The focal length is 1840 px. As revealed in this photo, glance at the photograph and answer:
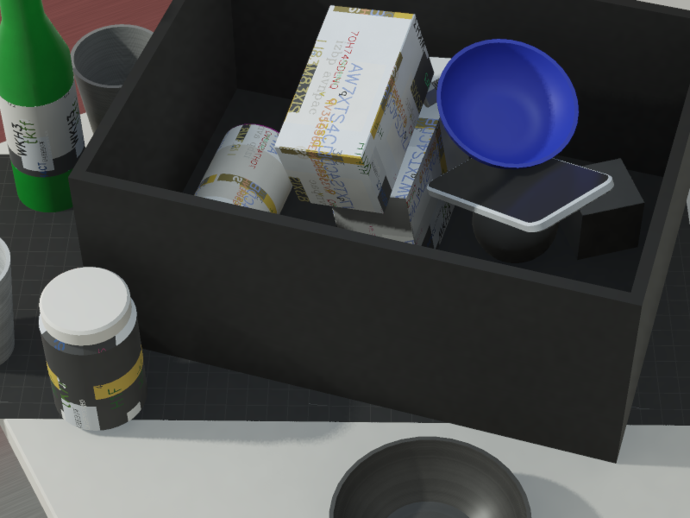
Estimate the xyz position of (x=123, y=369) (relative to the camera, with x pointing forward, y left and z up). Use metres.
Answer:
(1.288, 0.155, -0.077)

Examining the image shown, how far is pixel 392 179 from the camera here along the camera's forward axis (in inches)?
52.88

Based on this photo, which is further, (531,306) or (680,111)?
(680,111)

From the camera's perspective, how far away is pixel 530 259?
4.632 feet

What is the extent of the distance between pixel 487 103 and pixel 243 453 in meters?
0.318

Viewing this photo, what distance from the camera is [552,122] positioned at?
136.8 cm

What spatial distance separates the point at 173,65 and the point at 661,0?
19.37 inches

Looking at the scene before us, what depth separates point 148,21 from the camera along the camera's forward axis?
2.760 meters

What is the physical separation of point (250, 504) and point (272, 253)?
17.9 cm

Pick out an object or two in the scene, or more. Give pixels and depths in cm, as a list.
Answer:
- phone [522, 192]: 131.0 cm
- bowl [506, 104]: 137.8 cm

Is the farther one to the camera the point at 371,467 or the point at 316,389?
the point at 316,389

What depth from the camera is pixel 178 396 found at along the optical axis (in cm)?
135.2

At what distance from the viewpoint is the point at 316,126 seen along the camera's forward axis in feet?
4.273

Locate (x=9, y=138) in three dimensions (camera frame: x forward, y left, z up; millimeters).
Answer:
(1437, 262, 94)

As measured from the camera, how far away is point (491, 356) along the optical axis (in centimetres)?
126.4

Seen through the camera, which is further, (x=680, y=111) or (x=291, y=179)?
(x=680, y=111)

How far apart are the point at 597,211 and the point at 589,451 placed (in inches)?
7.77

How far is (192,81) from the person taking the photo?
4.769 feet
